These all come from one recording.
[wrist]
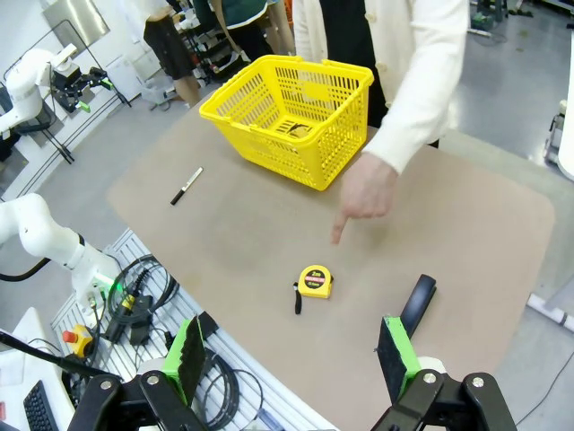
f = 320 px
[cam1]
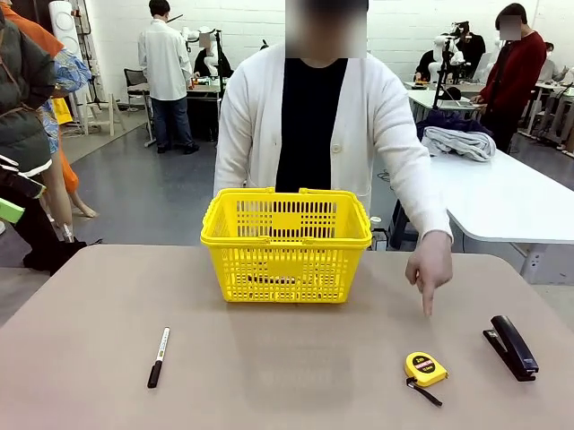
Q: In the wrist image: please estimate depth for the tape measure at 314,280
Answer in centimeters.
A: 58.4 cm or so.
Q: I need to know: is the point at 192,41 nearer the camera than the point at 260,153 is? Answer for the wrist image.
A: No
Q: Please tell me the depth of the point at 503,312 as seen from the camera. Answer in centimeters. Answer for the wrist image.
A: Estimated at 45.6 cm.
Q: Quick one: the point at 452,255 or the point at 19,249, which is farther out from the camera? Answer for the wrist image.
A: Probably the point at 19,249.
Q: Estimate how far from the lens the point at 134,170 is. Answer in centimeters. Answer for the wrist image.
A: That's 103.9 cm.
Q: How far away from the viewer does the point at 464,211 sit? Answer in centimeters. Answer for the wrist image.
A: I'd say 58.4 cm.
